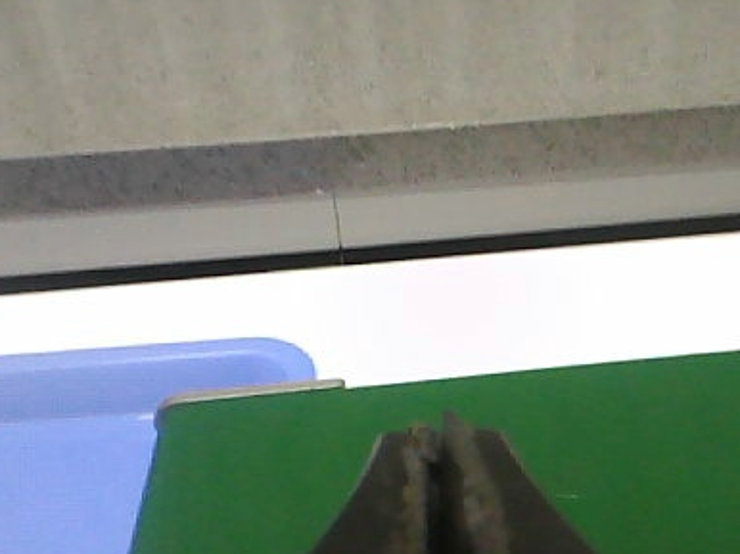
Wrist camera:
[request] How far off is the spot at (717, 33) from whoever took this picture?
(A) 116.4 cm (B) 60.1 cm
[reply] B
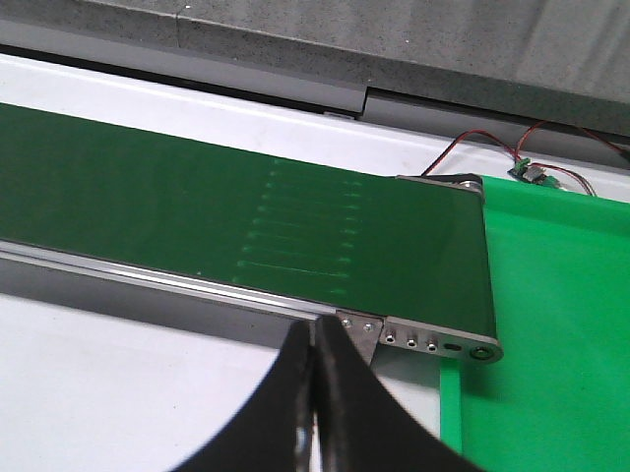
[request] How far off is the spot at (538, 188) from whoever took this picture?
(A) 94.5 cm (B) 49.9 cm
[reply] B
